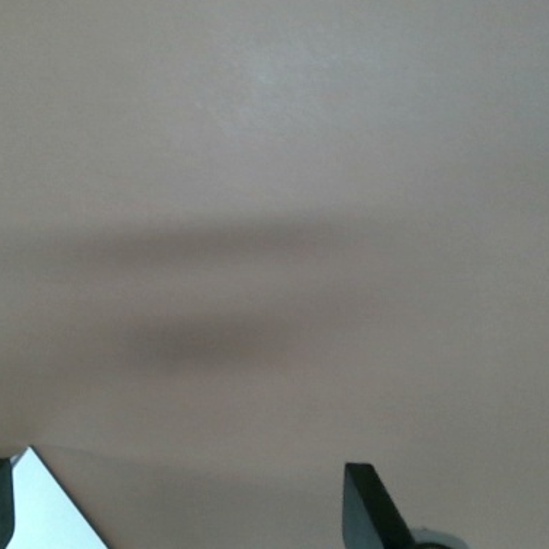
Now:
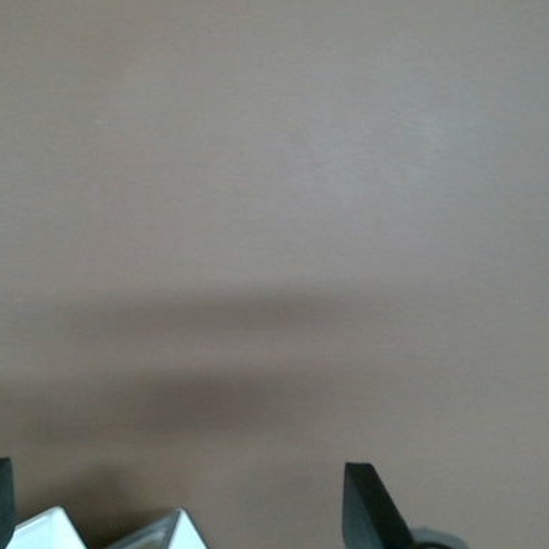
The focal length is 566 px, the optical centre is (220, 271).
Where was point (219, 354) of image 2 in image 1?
[61, 299]
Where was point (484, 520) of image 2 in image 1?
[317, 443]
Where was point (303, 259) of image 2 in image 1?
[137, 203]
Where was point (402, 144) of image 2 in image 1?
[229, 85]
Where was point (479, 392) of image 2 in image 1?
[310, 326]
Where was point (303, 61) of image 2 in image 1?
out of view
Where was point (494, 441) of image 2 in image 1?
[324, 372]
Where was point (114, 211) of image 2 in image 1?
out of view
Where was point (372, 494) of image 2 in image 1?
on the gripper
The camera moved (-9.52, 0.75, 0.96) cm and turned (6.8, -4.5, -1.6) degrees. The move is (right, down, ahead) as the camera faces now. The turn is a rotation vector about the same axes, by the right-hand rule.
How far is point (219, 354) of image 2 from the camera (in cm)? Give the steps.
Same point in image 1: (61, 299)
Lens distortion: small
Corrected for the turn = (61, 299) rotated by (-6.8, 4.5, 1.6) degrees = (105, 362)
Shift in x = 105 - 219 = -114 px
Pixels from centre = 105 - 220 = -115 px
Depth = (focal length * move right - pixels from centre * move ahead) / shift = (566 * (-9.52) - (-115) * 0.96) / (-114) = (-5388.32 - (-110.4)) / (-114) = -5277.92 / (-114) = 46.3 cm
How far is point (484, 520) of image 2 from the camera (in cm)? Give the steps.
Same point in image 1: (317, 443)
Lens distortion: small
Corrected for the turn = (317, 443) rotated by (-6.8, 4.5, 1.6) degrees = (363, 527)
Shift in x = 363 - 484 = -121 px
Pixels from centre = 363 - 220 = 143 px
Depth = (focal length * move right - pixels from centre * move ahead) / shift = (566 * (-9.52) - 143 * 0.96) / (-121) = (-5388.32 - 137.28) / (-121) = -5525.6 / (-121) = 45.7 cm
